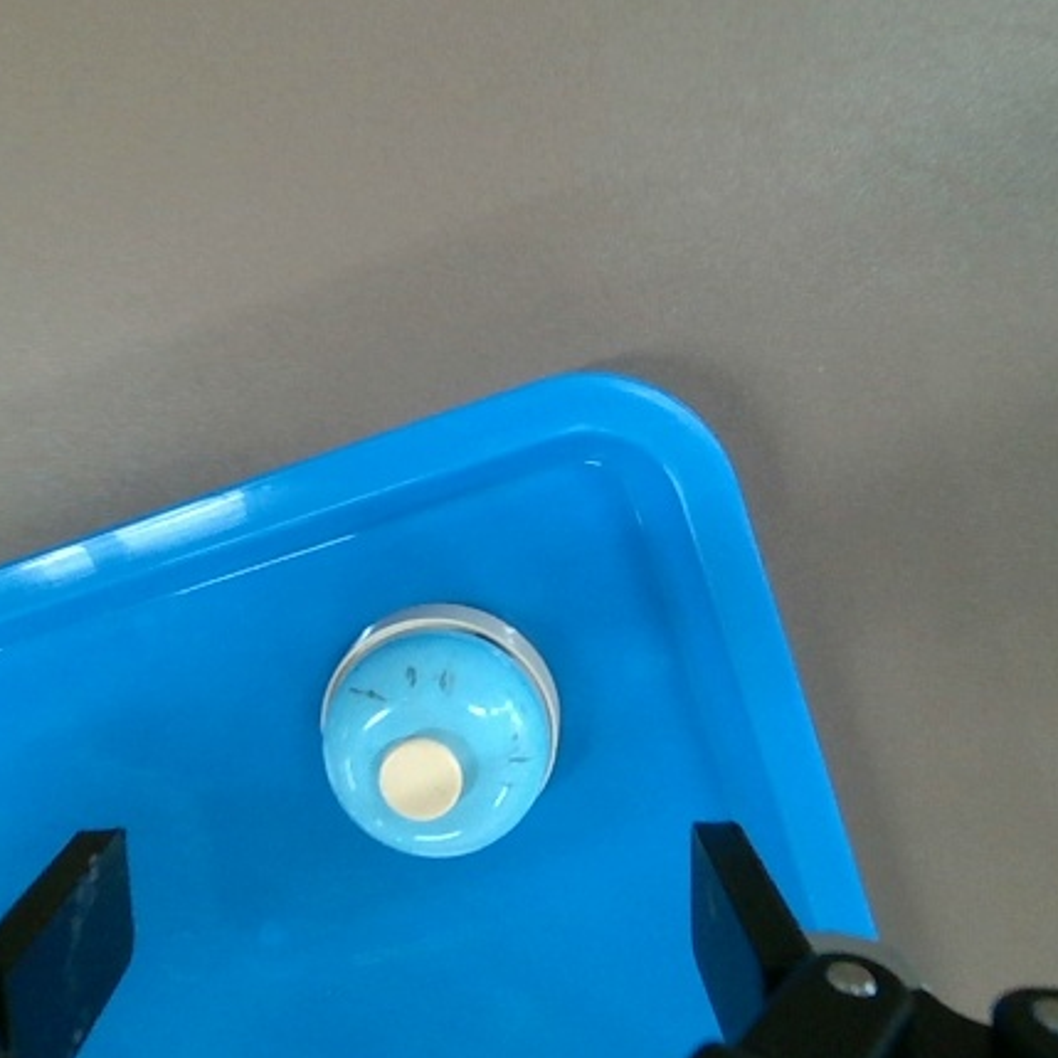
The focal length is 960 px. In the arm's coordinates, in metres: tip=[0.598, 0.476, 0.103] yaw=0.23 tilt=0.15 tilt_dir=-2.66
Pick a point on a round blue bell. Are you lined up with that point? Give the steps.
Round blue bell: at (440, 733)
Spot straight below the gripper: (464, 700)
Offset right in the picture ≈ -0.005 m
Offset up in the picture ≈ -0.007 m
Picture right, in the arm's axes = (cos(yaw), sin(yaw)) = (cos(0.23), sin(0.23)) = (0.974, 0.228)
Picture up, in the arm's axes = (-sin(yaw), cos(yaw)) = (-0.228, 0.974)
Move = offset right · picture right + offset up · picture up = -0.005 · (0.974, 0.228) + (-0.007) · (-0.228, 0.974) = (-0.003, -0.008) m
Goal = tip + move = (0.598, 0.476) + (-0.003, -0.008) = (0.595, 0.468) m
Length of the move = √((-0.003)² + (-0.008)²) = 0.009 m
Lined up (within 0.02 m)? 0.009 < 0.02, so yes
